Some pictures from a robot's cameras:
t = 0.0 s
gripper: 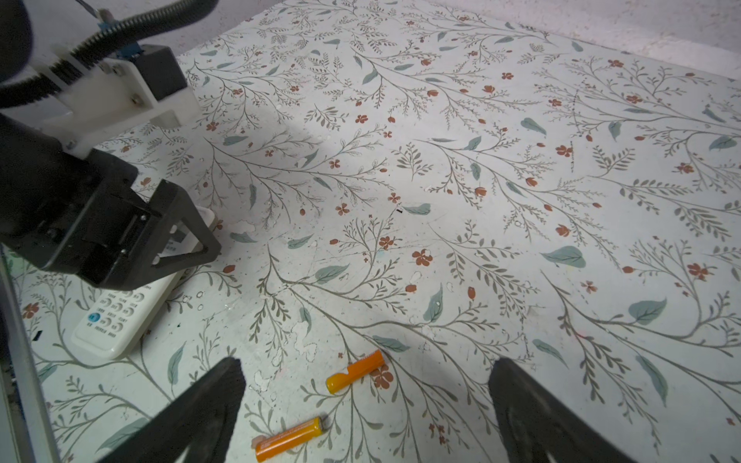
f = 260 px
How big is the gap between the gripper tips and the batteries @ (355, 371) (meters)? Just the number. 0.101
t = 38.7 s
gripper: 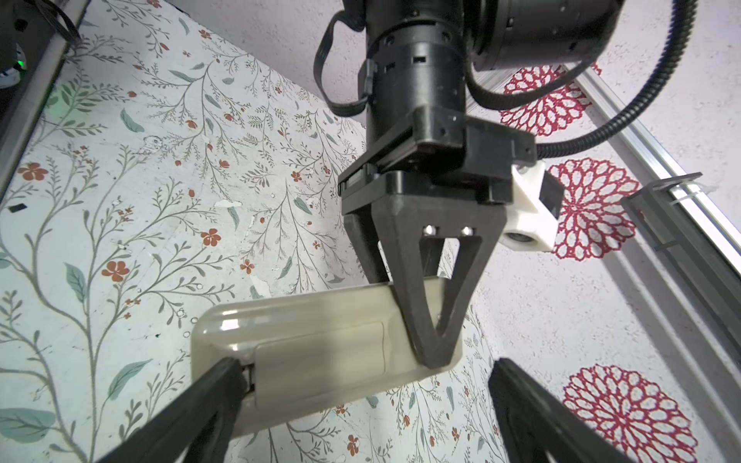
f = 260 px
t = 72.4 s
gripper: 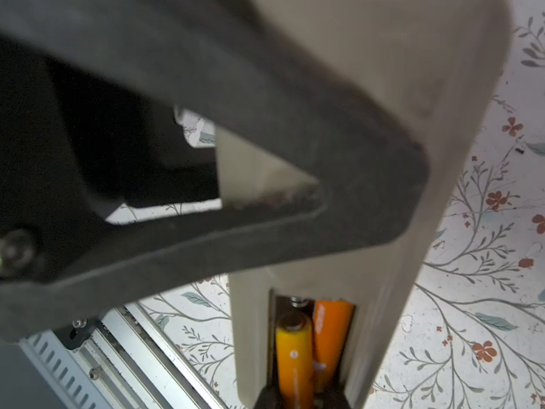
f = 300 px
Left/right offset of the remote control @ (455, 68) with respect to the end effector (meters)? right by 0.023
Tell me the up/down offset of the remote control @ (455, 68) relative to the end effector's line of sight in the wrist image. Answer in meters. up by 0.088
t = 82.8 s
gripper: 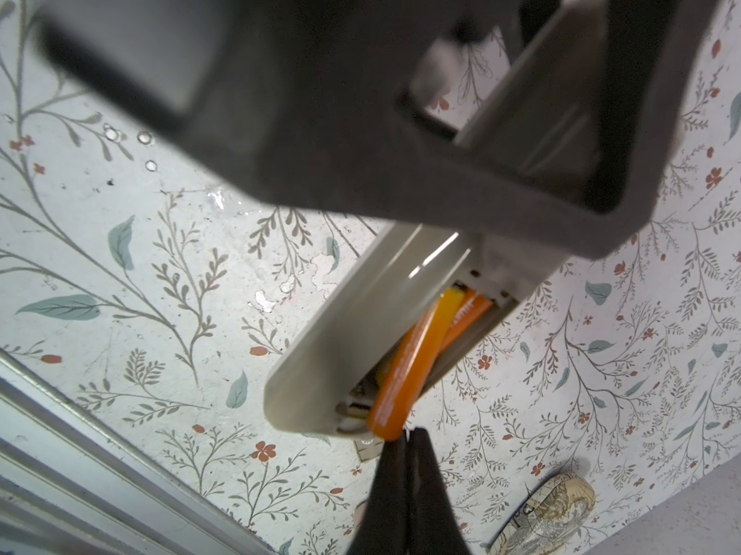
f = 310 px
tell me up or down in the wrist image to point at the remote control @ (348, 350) up
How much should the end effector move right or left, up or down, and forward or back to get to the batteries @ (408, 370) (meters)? right by 0.001, then up by 0.028, then forward by 0.001
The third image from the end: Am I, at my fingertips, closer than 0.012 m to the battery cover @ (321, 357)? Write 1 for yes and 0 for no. 0
